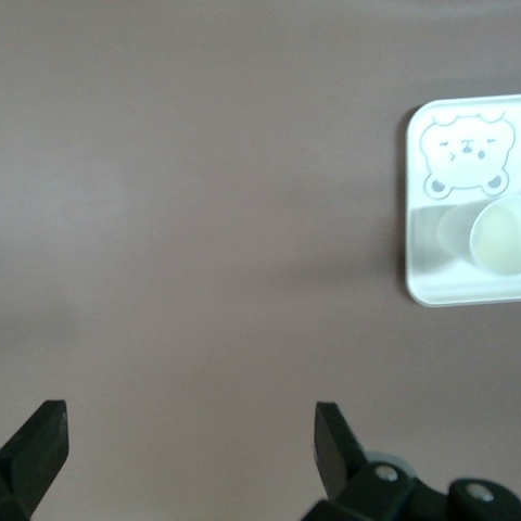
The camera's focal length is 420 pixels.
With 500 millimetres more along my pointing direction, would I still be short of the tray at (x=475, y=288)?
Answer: no
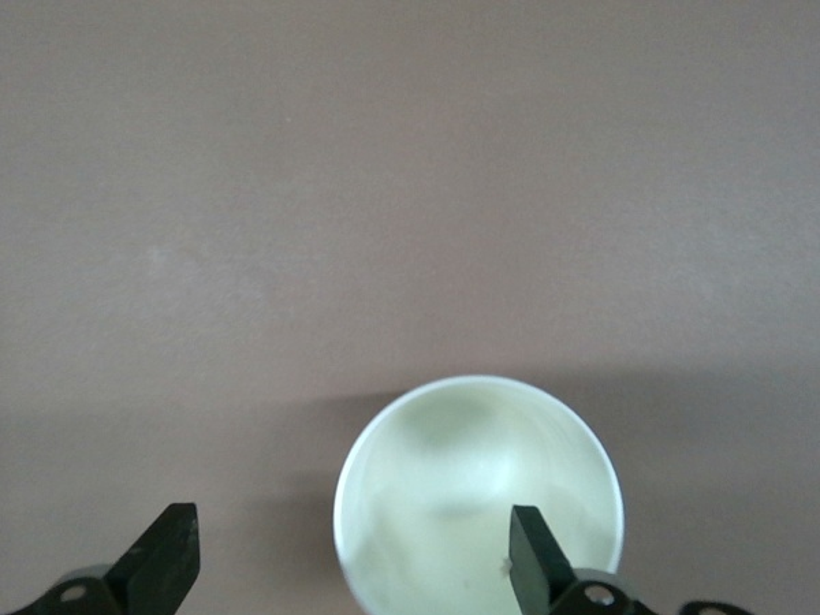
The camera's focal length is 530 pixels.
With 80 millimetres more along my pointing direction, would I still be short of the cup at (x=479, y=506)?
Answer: no
